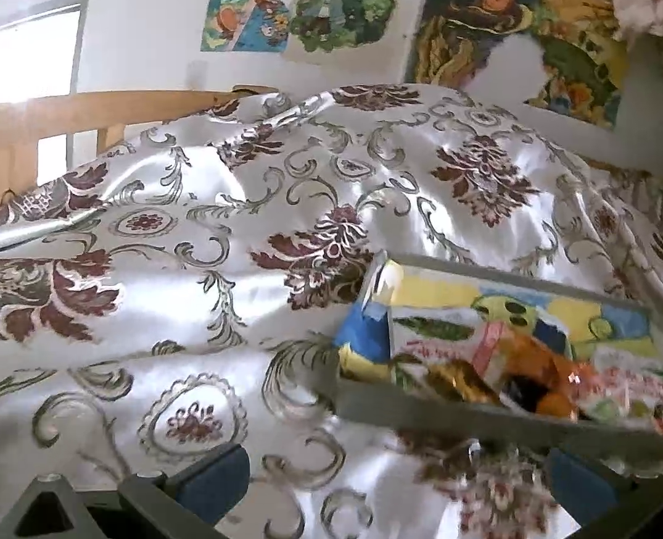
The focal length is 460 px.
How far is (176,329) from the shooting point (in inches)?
13.66

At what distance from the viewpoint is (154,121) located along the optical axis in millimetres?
742

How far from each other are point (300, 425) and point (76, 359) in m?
0.16

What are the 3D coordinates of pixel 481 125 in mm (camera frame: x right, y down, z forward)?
(248, -253, 737)

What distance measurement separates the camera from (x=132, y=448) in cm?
23.2

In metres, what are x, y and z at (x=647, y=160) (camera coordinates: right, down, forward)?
(0.798, -0.317, 0.971)

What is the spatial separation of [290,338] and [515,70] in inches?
37.63

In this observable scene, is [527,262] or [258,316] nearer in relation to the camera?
[258,316]

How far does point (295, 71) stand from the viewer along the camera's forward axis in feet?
3.68

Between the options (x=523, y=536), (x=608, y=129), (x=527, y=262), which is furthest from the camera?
(x=608, y=129)

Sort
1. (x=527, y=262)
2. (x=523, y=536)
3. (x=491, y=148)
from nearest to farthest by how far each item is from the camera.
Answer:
1. (x=523, y=536)
2. (x=527, y=262)
3. (x=491, y=148)

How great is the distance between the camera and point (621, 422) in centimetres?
28.1

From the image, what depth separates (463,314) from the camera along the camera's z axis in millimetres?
476

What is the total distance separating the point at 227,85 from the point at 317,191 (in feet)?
2.45

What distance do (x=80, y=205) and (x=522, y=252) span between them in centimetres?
54.5

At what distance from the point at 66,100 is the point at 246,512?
1.872 ft

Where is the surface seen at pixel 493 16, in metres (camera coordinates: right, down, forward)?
(0.367, -0.638, 0.967)

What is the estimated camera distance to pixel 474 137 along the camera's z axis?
705 millimetres

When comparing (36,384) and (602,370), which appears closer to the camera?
(36,384)

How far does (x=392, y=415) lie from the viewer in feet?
1.03

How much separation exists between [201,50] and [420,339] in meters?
1.10

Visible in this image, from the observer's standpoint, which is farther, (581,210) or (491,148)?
(491,148)

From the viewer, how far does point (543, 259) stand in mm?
558
